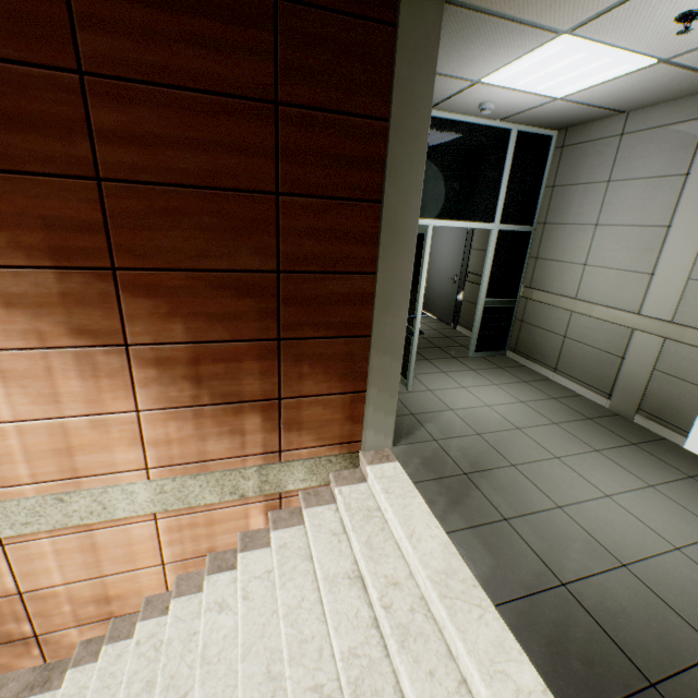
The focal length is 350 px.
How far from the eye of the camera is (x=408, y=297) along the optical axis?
2777 mm

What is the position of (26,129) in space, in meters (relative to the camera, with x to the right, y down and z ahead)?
(-1.69, -1.15, 1.83)

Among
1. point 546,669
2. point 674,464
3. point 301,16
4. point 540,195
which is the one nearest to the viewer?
point 546,669

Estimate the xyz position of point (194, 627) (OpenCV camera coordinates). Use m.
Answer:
(-1.19, 2.15, 2.70)

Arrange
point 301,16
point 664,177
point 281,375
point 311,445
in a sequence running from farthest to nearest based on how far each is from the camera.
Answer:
point 664,177 → point 311,445 → point 281,375 → point 301,16

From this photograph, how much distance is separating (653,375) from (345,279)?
3654 mm

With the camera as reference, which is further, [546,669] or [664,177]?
[664,177]

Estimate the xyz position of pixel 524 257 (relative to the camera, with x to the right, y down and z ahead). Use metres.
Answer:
(2.69, -1.40, 5.37)

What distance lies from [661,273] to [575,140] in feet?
7.01

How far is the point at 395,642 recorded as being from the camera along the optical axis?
74.7 inches

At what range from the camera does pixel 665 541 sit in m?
2.43

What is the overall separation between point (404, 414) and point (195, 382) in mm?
2215

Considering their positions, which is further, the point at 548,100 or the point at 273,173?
the point at 548,100

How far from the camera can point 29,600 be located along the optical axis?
276 cm

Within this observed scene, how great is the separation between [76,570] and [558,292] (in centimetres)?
609

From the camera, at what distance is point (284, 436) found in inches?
115

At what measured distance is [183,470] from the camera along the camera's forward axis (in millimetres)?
2760

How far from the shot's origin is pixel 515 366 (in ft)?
17.8

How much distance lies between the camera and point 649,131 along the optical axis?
147 inches

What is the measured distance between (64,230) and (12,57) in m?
0.81

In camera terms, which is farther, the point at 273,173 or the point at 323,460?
the point at 323,460

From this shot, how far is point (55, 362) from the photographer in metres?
2.24

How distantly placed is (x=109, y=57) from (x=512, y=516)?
148 inches
